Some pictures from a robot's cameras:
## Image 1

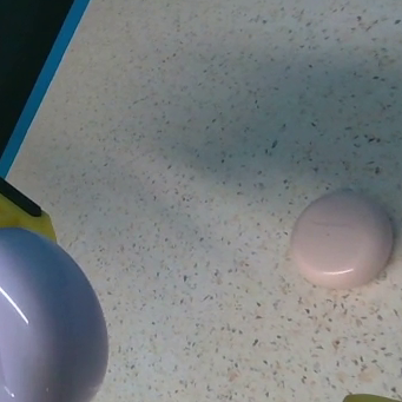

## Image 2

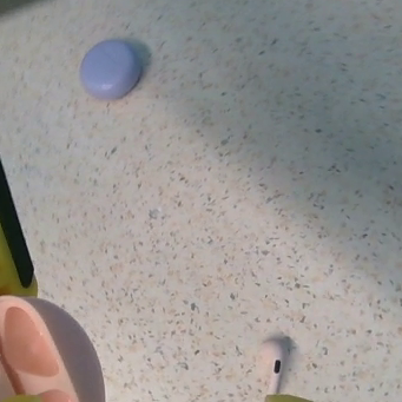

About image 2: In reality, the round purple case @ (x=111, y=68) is 2.0 in wide.
